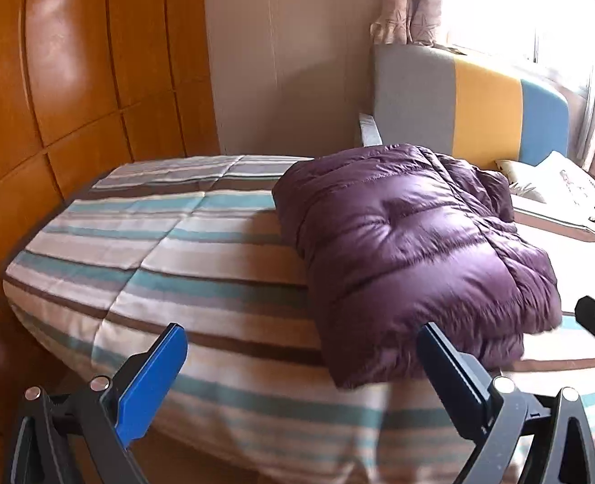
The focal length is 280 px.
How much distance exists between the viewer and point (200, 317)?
0.287 m

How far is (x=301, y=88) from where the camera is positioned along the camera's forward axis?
4.495 ft

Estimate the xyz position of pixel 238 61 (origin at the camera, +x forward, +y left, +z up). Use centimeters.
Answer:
(132.3, 33.1, 101.8)

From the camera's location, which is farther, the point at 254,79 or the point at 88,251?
the point at 254,79

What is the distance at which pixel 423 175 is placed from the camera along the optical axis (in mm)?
316

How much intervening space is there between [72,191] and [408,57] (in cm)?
139.0

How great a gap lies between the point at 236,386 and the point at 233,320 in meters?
0.078

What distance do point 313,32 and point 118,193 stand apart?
49.10 inches

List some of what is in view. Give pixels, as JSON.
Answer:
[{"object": "shiny wooden wardrobe", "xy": [51, 95]}]

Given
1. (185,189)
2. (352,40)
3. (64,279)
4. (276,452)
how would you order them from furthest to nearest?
(352,40) → (185,189) → (64,279) → (276,452)

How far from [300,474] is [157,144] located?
4.245 feet

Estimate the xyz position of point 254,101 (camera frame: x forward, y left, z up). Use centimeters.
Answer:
(146.1, 24.9, 81.1)

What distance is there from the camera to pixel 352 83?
1.297 metres

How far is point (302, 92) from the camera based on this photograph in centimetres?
138.3

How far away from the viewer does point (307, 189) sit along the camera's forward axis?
0.372m

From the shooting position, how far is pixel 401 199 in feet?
0.920

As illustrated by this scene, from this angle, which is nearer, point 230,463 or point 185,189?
point 230,463

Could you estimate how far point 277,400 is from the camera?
8.54 inches
